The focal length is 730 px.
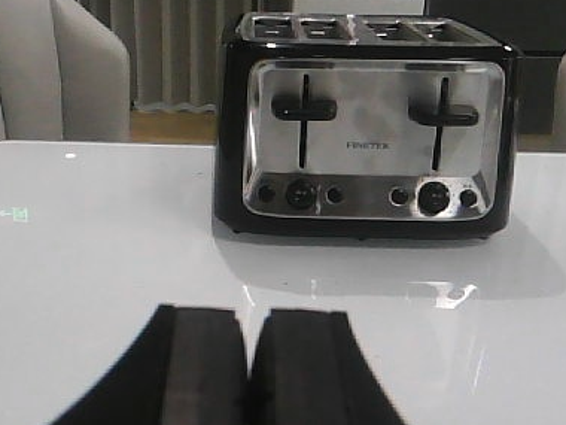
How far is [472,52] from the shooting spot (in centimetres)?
60.1

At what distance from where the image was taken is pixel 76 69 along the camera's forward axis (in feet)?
5.128

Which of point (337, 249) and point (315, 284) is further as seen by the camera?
point (337, 249)

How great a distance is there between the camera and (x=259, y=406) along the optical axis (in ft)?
0.302

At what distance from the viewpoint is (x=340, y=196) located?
2.074ft

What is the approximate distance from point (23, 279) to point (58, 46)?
1101mm

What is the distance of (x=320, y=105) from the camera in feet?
1.977

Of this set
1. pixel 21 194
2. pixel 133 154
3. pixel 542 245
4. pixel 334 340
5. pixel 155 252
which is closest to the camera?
pixel 334 340

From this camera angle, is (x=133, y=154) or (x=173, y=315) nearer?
(x=173, y=315)

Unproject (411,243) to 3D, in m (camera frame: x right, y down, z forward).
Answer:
(0.115, 0.028, 0.661)

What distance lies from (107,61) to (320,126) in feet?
3.518

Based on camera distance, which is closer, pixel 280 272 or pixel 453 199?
pixel 280 272

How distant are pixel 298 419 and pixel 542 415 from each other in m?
0.388

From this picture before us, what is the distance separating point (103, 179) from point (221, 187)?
7.93 inches

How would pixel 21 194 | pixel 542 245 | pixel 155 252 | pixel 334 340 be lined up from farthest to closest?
1. pixel 21 194
2. pixel 542 245
3. pixel 155 252
4. pixel 334 340

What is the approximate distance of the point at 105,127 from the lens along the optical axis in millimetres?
1610

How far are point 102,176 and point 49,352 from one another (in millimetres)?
349

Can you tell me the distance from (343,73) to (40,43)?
111.2 centimetres

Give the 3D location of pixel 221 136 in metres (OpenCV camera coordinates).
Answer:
(-0.053, -0.065, 0.624)

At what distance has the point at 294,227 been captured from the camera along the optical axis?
0.639m

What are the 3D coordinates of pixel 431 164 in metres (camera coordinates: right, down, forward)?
(0.127, -0.041, 0.630)

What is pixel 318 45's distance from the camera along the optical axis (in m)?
0.598

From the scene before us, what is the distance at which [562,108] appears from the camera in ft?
5.369
